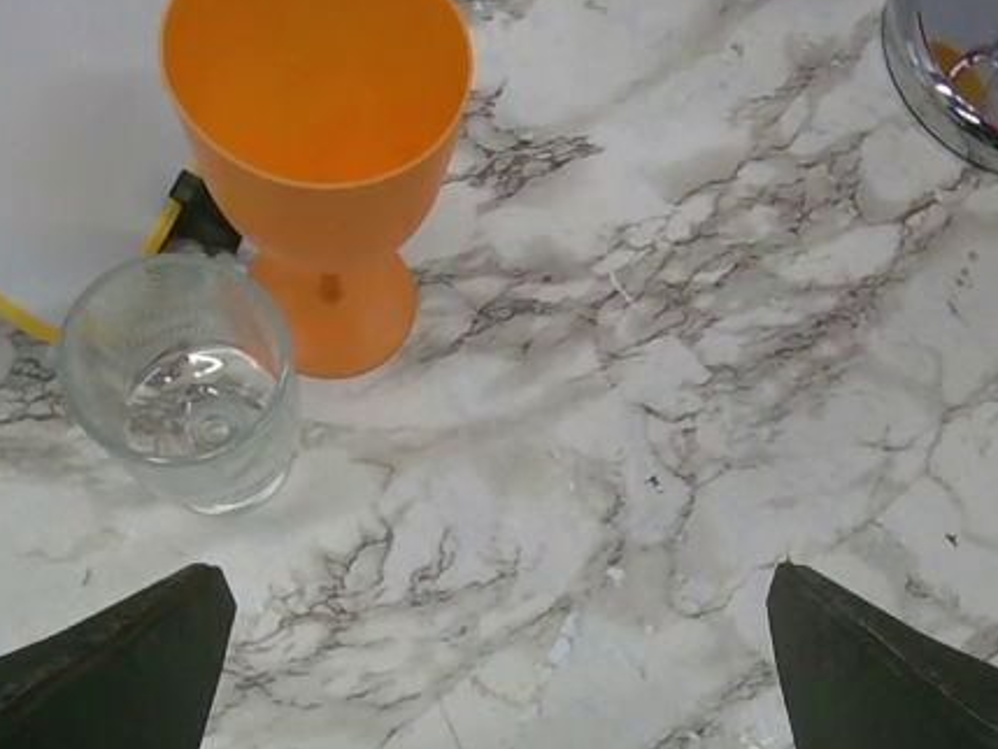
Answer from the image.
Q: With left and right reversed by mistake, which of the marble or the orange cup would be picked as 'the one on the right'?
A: the orange cup
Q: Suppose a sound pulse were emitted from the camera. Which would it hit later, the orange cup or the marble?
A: the marble
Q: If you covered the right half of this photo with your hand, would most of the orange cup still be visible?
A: yes
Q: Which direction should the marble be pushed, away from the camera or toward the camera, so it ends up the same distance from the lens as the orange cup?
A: toward the camera
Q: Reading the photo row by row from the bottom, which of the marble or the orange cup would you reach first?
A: the marble
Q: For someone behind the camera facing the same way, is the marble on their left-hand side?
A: no
